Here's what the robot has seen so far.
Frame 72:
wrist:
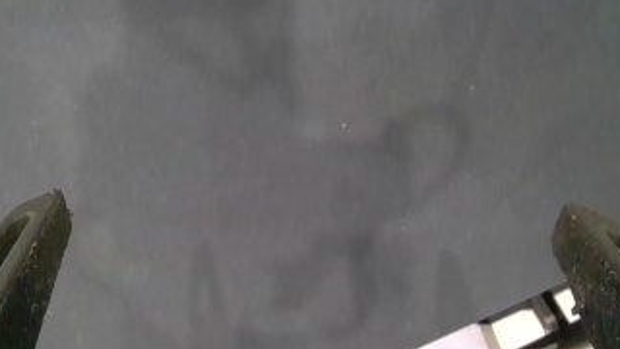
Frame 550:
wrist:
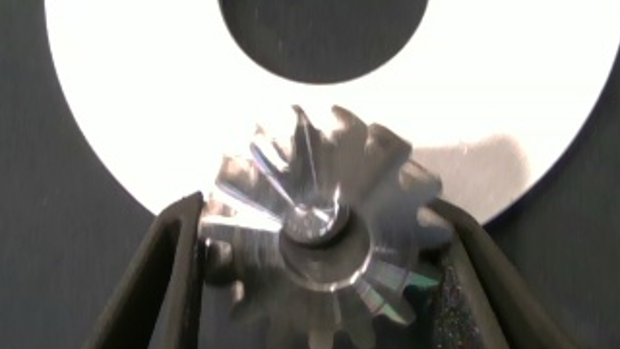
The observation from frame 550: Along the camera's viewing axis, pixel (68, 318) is 16.0 centimeters out.
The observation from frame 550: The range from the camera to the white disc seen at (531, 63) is 16.0 centimeters.
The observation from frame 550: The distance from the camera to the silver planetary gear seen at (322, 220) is 10.4 centimeters.
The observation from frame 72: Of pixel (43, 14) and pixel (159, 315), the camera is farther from pixel (159, 315).
